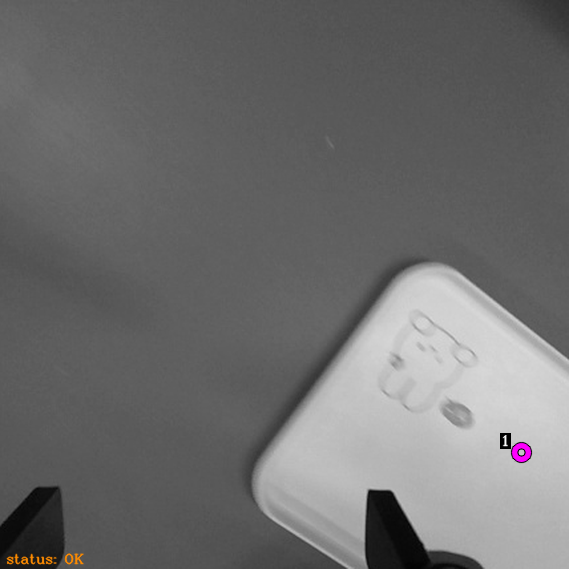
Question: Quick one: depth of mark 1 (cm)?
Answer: approximately 39 cm

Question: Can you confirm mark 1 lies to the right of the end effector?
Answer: yes

